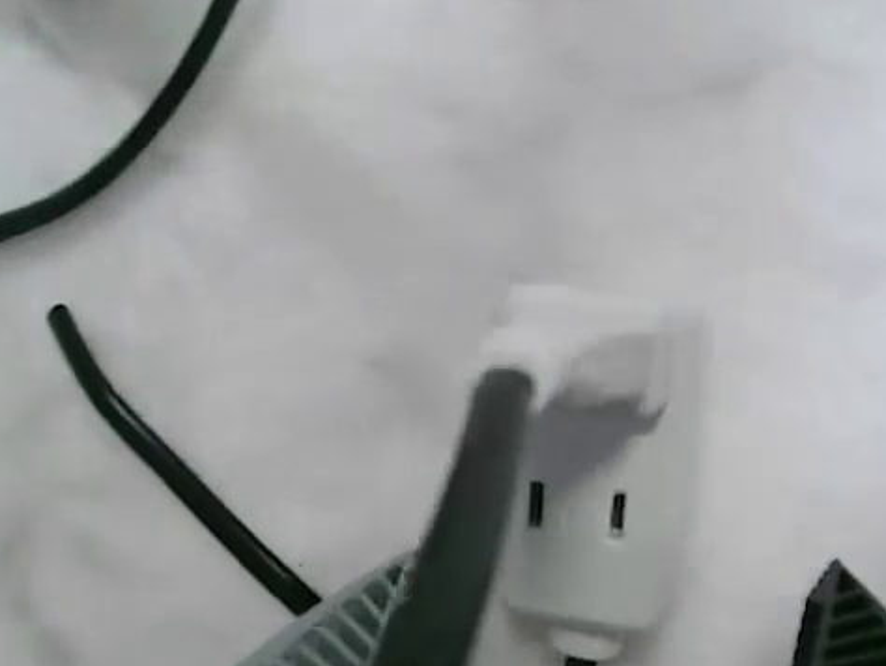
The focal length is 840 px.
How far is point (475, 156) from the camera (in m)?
0.134
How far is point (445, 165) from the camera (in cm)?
13.5
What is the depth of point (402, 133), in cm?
13.5
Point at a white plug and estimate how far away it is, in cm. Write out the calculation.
Pixel: (593, 543)
Edges: (592, 294), (592, 659)
Size in the image = 659 - 294 = 365 px
True size ≈ 6.1 cm
Depth = focal length × true size / size in the image = 840 × 6.1 / 365 = 14.0 cm
